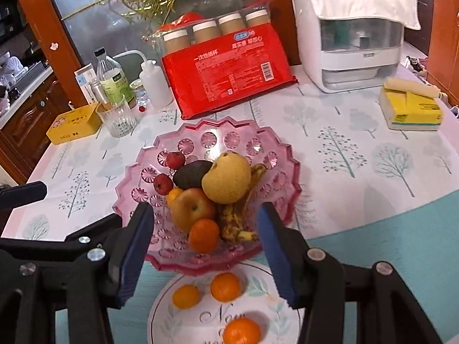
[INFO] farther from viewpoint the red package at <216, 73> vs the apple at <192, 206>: the red package
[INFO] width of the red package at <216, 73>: 15.2 centimeters
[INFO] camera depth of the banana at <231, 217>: 31.4 centimeters
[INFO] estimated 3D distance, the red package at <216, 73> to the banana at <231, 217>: 32.4 centimeters
